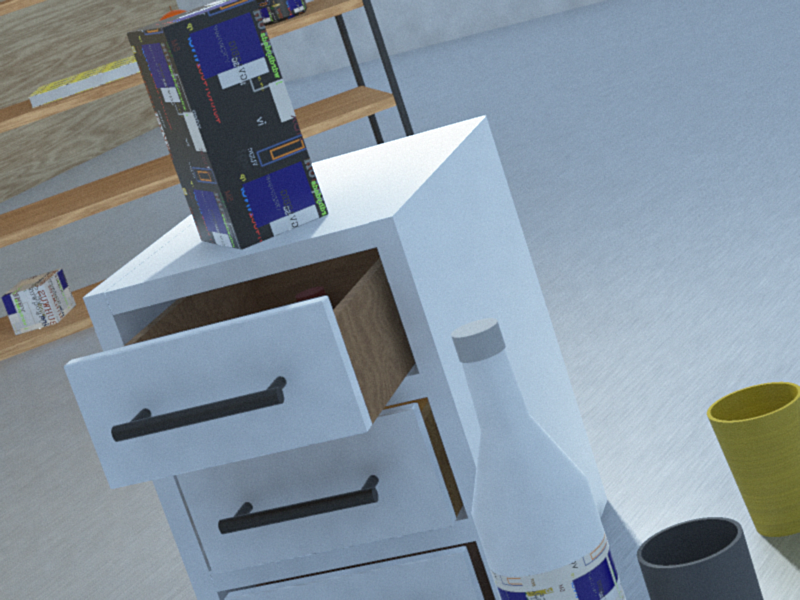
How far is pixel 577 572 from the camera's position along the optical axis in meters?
1.127

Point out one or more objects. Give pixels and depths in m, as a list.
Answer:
- bottle (529, 489): 1.118 m

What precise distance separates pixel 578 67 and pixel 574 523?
3.047 m

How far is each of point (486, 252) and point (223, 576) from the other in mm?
322

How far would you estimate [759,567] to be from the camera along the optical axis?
1.387 m

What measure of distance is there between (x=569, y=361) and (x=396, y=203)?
0.782m

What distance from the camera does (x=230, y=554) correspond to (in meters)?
1.351

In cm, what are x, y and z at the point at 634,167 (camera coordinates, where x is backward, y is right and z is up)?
(-289.3, 36.9, 20.9)

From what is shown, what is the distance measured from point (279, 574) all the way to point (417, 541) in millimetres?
112

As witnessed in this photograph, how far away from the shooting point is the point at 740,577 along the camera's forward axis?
1.168 m

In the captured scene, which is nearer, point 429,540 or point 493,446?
point 493,446

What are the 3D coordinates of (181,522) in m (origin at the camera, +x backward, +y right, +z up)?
(-1.367, -0.162, -0.165)

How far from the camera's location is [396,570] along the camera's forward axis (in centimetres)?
132.1

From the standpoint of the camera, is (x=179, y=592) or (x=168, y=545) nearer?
(x=179, y=592)

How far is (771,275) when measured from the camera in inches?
82.62

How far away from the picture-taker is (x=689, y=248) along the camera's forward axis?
232.5cm

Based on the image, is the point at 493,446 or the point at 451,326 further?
the point at 451,326

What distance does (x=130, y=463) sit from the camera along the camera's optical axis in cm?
123.8
